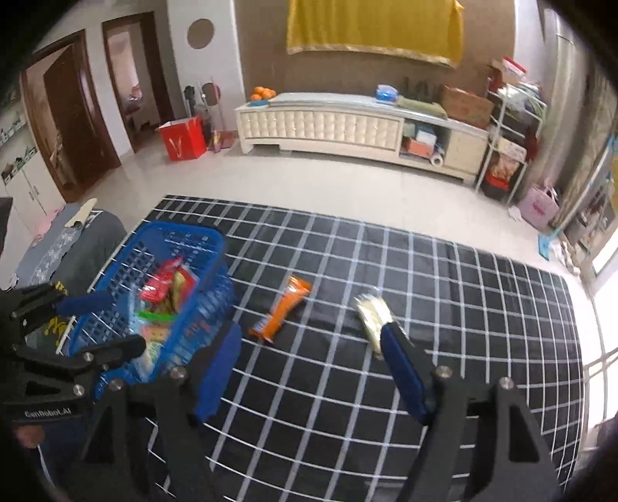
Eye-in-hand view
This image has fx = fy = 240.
Input: Give the 3D distance separating the spot at (252, 355) and the spot at (249, 68). Give it in centimetres.
Output: 199 cm
Input: How far apart are the spot at (255, 74) and the spot at (279, 125) in real space, point to point? Give it in centimetres.
Output: 60 cm
Input: Figure out whether the spot at (378, 327) or the spot at (255, 74) is nearer the camera.
Output: The spot at (378, 327)
Input: Guess how far the spot at (185, 97) is from the lens. Give it in centimetres.
Output: 145 cm
Input: Along the viewing direction, how far away is the spot at (252, 355)? Give it in centimetres.
Output: 30 cm
Input: Tell me how far into the scene the spot at (301, 444) sits, measured from the camera. Give it in centimetres.
Output: 22 cm
